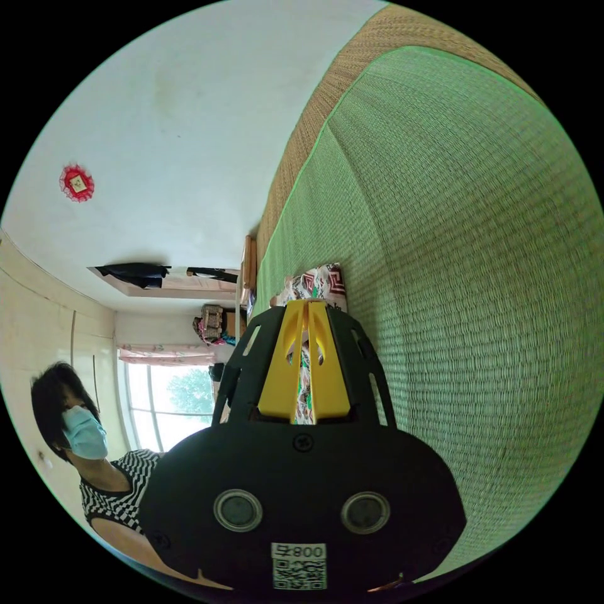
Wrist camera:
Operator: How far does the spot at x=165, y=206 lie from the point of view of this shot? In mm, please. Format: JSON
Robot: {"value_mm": 634}
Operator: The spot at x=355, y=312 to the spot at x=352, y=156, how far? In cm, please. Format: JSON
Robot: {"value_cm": 19.9}
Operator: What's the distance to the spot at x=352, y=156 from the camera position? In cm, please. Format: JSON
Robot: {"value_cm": 17.4}
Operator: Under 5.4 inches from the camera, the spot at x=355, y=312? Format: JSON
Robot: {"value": false}
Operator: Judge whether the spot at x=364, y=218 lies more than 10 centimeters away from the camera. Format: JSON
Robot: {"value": true}
